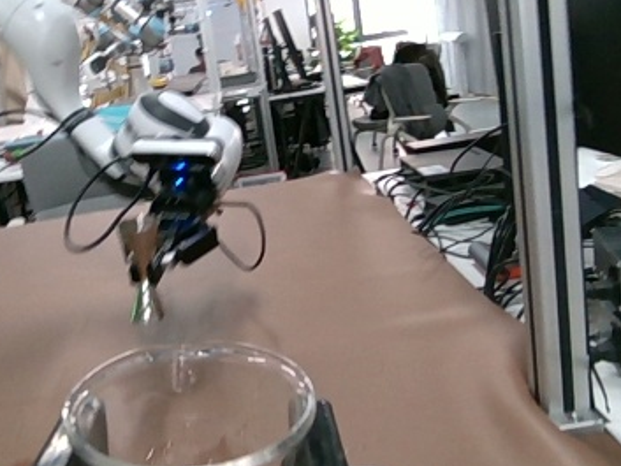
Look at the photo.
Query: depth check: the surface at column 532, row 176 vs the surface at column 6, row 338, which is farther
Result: The surface at column 6, row 338.
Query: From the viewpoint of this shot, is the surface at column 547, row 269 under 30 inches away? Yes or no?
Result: Yes.
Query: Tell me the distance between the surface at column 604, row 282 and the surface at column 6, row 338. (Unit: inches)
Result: 31.1 inches.
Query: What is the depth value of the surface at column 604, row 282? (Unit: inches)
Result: 27.9 inches.
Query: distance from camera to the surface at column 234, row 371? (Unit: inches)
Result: 6.1 inches.
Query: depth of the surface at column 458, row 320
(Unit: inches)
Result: 33.5 inches.
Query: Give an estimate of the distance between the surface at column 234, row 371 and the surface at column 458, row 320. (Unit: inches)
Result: 28.6 inches.
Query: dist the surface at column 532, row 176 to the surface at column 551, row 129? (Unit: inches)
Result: 1.6 inches.
